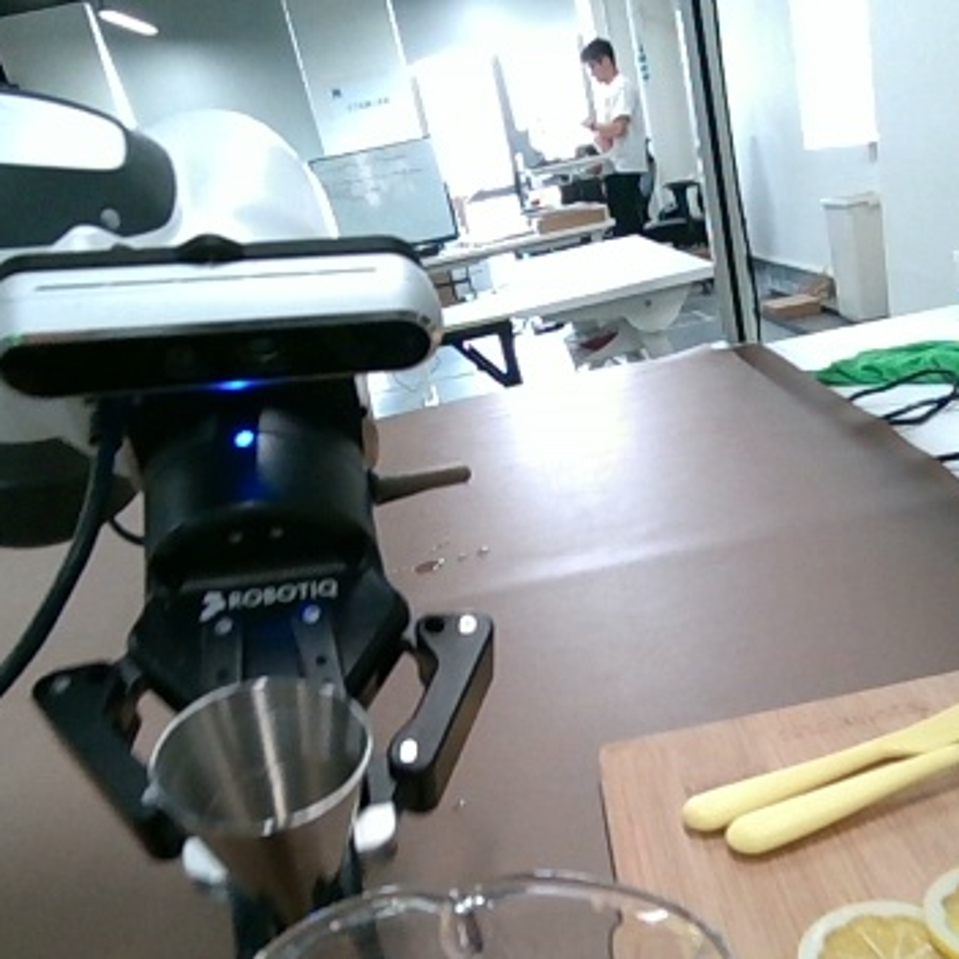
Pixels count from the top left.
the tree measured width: Not visible.
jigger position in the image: (262, 769)
